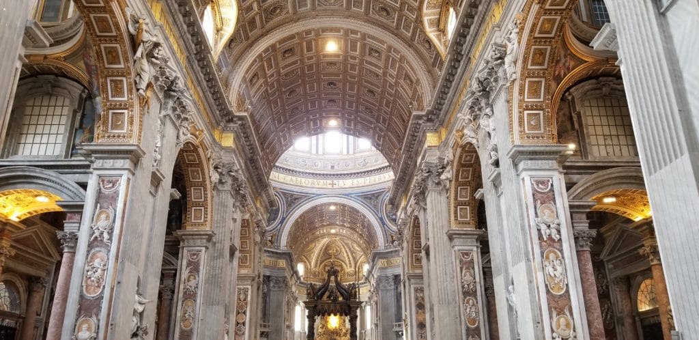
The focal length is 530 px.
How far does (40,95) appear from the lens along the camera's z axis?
13.7 meters

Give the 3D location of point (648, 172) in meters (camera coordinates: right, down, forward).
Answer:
(3.13, 0.03, 5.57)

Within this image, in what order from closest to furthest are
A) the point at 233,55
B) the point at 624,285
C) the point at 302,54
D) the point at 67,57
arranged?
the point at 67,57
the point at 624,285
the point at 233,55
the point at 302,54

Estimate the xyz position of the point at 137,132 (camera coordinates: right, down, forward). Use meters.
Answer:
(-4.29, -0.77, 10.77)

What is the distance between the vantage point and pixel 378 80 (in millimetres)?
23047

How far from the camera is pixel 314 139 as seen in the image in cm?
4459

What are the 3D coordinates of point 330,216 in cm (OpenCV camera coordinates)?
(-163, 406, 4619)

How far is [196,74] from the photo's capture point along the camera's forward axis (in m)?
14.7

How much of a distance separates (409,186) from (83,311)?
1636cm

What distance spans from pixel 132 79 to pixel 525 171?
8002 mm

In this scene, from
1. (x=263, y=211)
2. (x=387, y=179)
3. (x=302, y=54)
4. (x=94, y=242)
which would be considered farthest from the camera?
(x=387, y=179)

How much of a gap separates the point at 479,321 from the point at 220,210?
8823 millimetres

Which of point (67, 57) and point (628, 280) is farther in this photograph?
point (628, 280)

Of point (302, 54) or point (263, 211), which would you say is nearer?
point (302, 54)

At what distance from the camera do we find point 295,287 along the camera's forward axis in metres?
49.7

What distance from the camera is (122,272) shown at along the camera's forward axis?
9.88m

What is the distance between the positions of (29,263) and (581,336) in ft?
50.3

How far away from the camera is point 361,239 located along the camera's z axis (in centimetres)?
4897

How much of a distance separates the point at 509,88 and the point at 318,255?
4466 centimetres

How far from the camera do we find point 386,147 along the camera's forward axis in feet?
92.5

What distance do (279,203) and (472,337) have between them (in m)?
27.3

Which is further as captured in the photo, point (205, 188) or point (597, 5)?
point (205, 188)

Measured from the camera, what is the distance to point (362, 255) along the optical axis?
175ft
